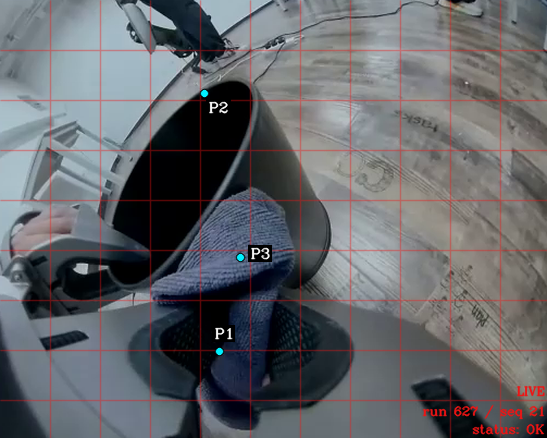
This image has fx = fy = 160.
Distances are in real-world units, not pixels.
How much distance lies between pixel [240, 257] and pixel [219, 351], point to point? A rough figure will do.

approx. 72 millimeters

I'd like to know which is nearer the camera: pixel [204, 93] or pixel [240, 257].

pixel [240, 257]

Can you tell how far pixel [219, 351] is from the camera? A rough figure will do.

approx. 86 millimeters

